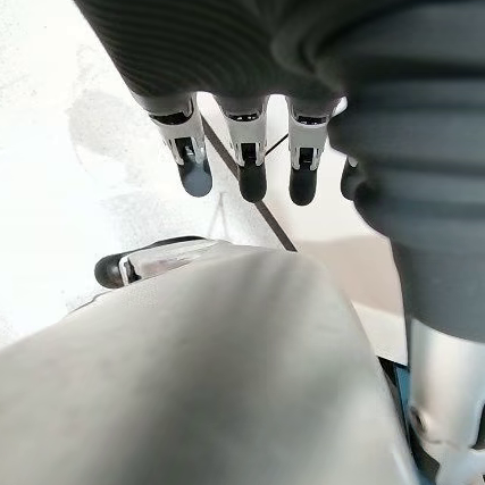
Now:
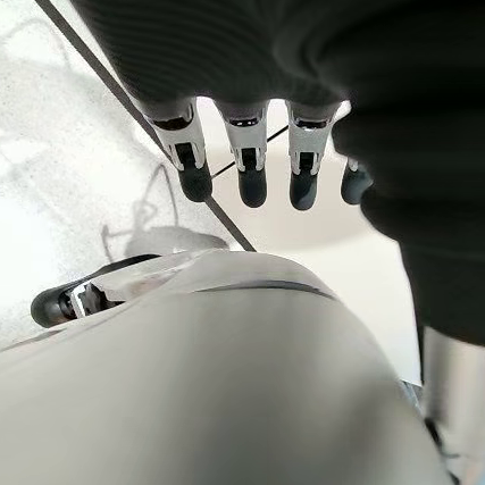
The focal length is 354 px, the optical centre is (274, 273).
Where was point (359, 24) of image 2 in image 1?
on the gripper
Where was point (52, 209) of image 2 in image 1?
[119, 190]
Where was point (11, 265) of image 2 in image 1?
[82, 233]
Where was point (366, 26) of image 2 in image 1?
on the gripper
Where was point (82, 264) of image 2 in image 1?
[138, 239]
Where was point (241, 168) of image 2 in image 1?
on the gripper
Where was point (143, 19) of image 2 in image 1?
on the gripper
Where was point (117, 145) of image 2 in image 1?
hidden
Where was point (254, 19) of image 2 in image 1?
on the gripper
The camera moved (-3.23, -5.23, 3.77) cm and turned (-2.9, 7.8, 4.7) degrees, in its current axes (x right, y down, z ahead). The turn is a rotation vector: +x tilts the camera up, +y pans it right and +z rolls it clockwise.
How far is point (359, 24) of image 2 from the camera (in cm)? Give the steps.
Same point in image 1: it moves with the camera, so can't triangulate
Depth: about 4.8 cm
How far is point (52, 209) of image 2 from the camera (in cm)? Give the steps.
Same point in image 1: (119, 190)
Lens distortion: small
Without the rotation = (119, 190) rotated by (2.9, -7.8, -4.7) degrees = (47, 180)
Parallax in y = 180 - 209 = -29 px
Pixels from centre = 180 - 273 = -93 px
Depth = (focal length * move down - pixels from centre * move ahead) / parallax = (354 * (-5.23) - (-93) * 3.77) / (-29) = (-1851.42 - (-350.61)) / (-29) = -1500.81 / (-29) = 51.8 cm
